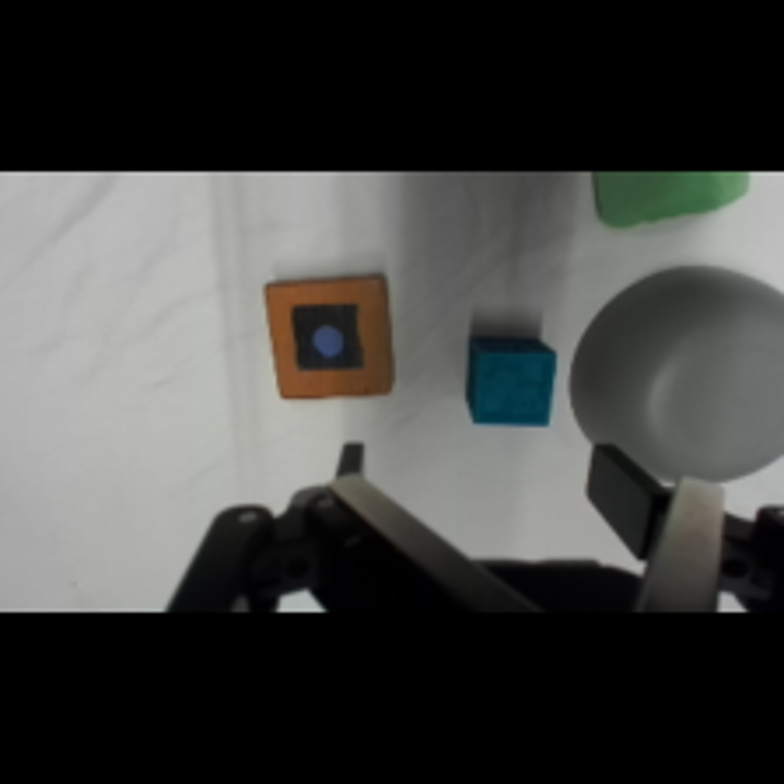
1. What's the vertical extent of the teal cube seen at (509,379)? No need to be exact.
5 cm
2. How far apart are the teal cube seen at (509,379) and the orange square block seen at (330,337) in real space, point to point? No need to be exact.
13 cm
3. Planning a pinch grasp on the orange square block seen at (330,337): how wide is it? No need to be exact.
9 cm
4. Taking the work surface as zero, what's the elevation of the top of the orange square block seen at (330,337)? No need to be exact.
4 cm
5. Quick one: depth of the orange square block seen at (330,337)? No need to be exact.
32 cm
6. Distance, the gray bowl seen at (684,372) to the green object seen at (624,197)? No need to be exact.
13 cm
